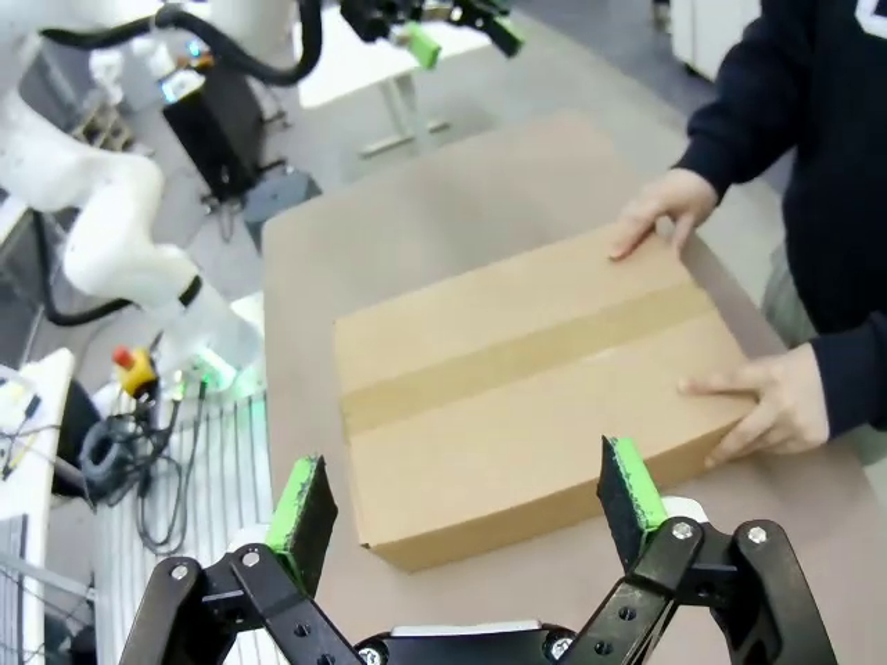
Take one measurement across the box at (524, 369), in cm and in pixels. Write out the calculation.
Physical size ≈ 25.7 cm
Edges: (490, 266), (576, 522)
Apparent size = √((576 - 490)² + (522 - 266)²) = 270 px
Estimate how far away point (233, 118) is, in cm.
222.0
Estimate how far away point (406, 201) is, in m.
0.77
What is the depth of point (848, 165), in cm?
35.0
